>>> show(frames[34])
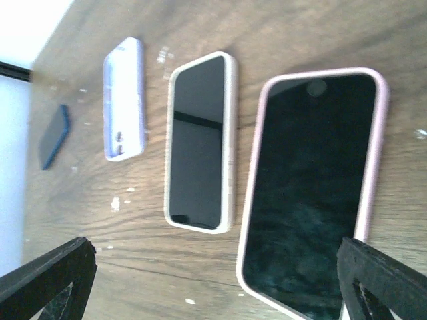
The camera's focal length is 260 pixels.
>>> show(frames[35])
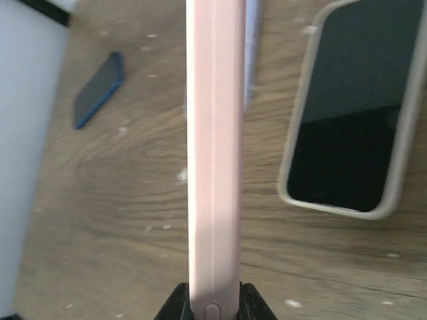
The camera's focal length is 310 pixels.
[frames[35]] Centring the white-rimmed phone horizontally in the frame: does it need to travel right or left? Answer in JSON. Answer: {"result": "left"}
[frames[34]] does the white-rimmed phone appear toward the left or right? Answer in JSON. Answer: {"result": "right"}
